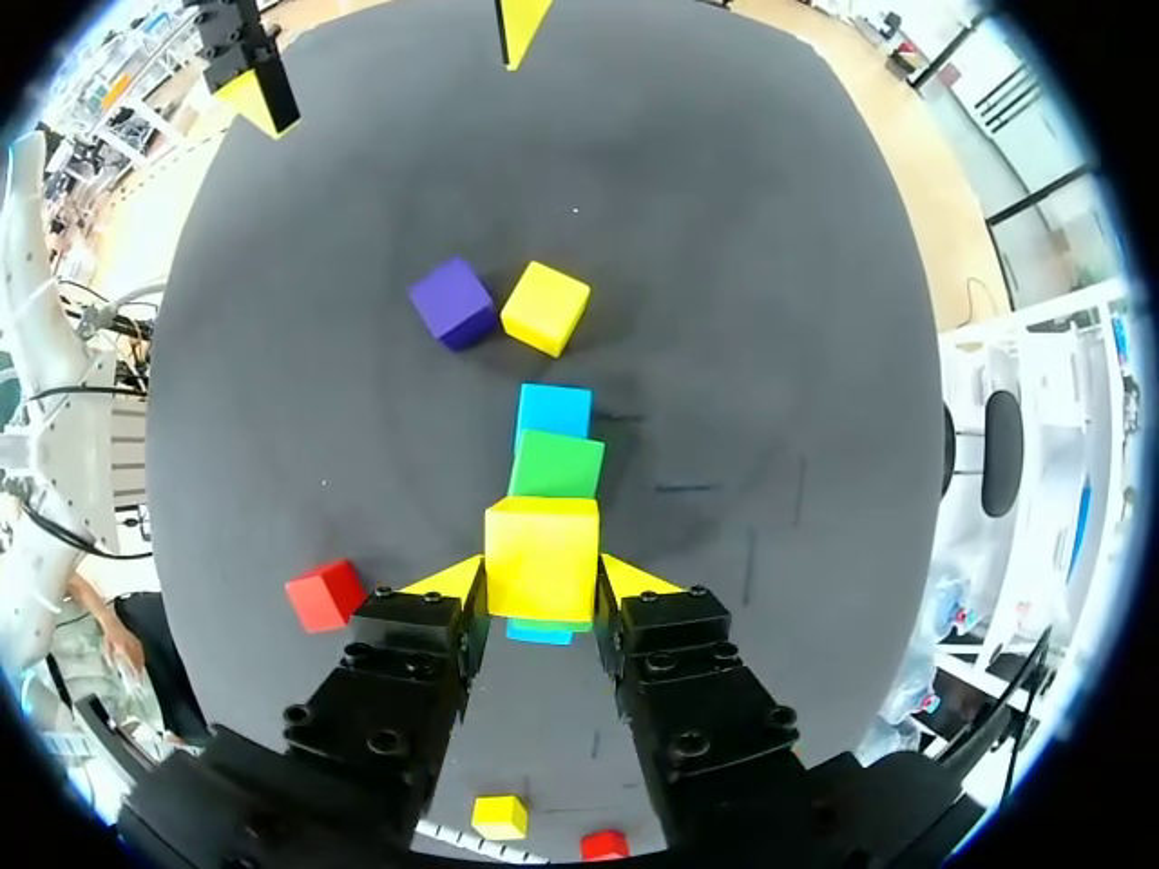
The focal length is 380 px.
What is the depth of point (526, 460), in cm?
12.9
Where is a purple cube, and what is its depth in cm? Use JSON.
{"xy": [457, 308], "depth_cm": 16.1}
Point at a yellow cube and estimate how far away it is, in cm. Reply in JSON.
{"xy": [540, 315], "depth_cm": 16.0}
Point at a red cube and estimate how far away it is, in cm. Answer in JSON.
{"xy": [323, 596], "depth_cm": 15.2}
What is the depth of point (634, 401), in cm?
19.0
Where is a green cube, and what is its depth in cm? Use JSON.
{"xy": [556, 466], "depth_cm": 12.9}
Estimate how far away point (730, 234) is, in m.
0.195
